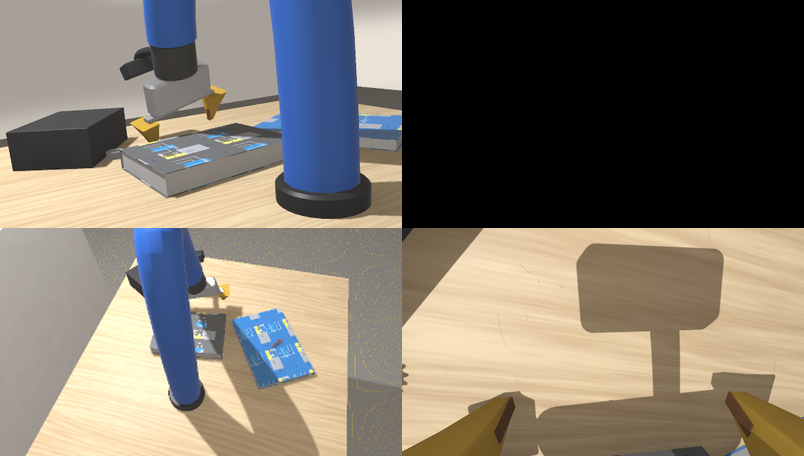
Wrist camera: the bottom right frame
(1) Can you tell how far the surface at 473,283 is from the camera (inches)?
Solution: Around 4.0in.
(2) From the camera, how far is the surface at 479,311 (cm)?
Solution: Around 10.5cm.
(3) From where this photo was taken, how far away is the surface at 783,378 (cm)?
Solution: Around 15.8cm.
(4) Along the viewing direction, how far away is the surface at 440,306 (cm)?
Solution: Around 10.1cm.
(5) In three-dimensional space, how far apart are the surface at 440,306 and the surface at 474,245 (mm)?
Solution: Around 31mm.
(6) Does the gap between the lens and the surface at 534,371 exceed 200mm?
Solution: No.
